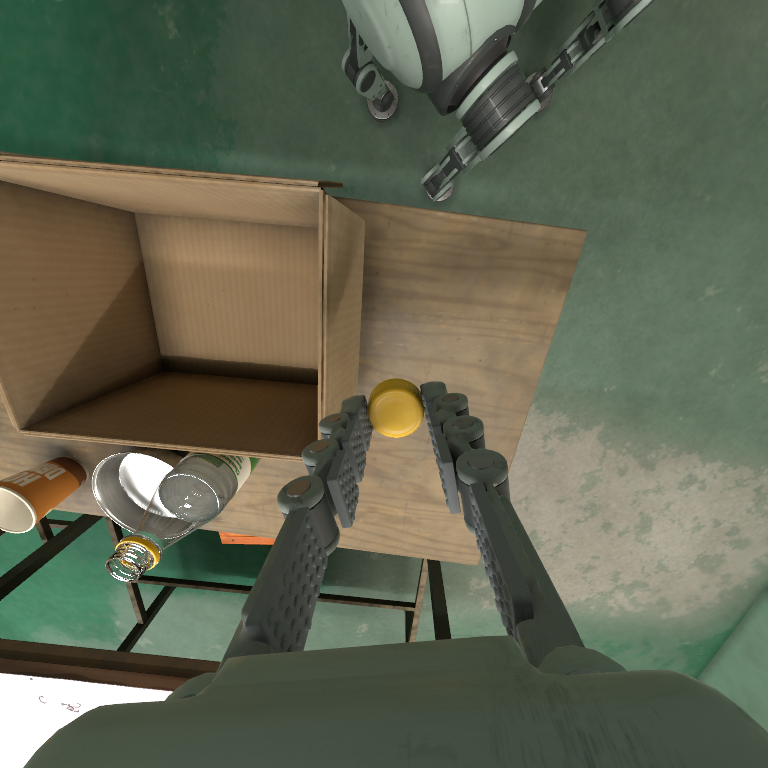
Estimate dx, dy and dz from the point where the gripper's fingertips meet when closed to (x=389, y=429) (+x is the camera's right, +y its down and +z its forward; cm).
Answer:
(-0.3, 0.5, 1.3)

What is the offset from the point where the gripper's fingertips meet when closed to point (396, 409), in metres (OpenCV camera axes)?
(0.001, -0.006, 0.009)

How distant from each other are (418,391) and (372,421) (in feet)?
0.099

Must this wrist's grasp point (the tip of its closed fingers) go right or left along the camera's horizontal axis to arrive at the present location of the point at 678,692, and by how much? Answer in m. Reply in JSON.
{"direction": "right", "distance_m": 0.023}

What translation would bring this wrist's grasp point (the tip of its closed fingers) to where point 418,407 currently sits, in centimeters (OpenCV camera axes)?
(1.2, -0.7, 0.8)

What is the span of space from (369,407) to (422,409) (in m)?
0.028

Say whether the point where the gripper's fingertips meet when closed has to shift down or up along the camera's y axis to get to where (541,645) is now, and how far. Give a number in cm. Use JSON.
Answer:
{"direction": "down", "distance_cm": 2.6}

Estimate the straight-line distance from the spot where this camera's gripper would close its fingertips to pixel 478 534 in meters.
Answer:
0.072

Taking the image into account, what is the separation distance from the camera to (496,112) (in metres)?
0.398

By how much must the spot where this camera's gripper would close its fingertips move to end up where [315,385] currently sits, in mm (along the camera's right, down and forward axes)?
(-94, -18, 233)

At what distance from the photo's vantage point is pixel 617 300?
1.043 meters

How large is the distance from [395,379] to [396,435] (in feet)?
0.101

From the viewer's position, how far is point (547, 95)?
80.8 cm

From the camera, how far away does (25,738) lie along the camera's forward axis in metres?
0.756

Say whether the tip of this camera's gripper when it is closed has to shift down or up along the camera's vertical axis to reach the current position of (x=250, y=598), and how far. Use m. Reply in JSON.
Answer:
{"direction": "down", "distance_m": 0.027}

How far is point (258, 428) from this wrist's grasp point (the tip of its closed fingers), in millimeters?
173

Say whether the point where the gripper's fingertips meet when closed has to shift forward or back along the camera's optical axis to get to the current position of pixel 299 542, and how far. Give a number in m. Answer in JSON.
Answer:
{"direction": "back", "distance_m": 0.070}

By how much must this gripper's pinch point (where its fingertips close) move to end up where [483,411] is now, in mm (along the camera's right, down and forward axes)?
(126, 17, 242)

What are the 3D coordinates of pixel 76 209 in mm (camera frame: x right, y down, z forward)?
(-276, -157, 265)

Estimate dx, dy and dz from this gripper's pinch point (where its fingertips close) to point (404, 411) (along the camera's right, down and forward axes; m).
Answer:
(0.005, -0.005, 0.009)
